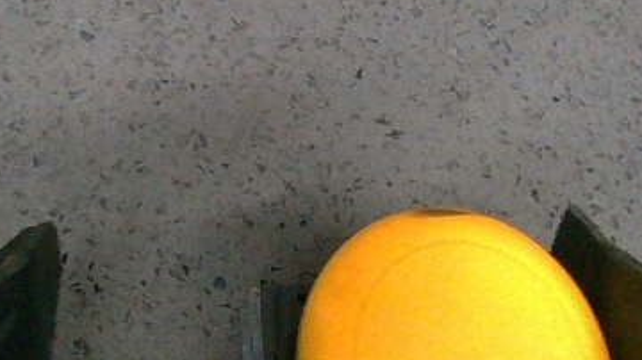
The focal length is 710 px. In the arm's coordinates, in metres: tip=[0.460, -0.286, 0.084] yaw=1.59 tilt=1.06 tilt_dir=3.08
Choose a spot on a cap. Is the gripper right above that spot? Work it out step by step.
Cap: pixel (453, 359)
Spot straight below the gripper: (225, 320)
Error right in the image ≈ 0.013 m
Error up in the image ≈ -0.019 m
Image right, in the arm's axes = (cos(yaw), sin(yaw)) = (cos(1.59), sin(1.59)) = (-0.019, 1.000)
Image up, in the arm's axes = (-sin(yaw), cos(yaw)) = (-1.000, -0.019)
Move = error right × image right + error up × image up = 0.013 × (-0.019, 1.000) + (-0.019) × (-1.000, -0.019) = (0.019, 0.013) m
Target = tip + move = (0.460, -0.286) + (0.019, 0.013) = (0.479, -0.273) m
Distance to move = √(0.019² + 0.013²) = 0.023 m
Lined up (within 0.02 m)? 0.023 ≥ 0.02, so no
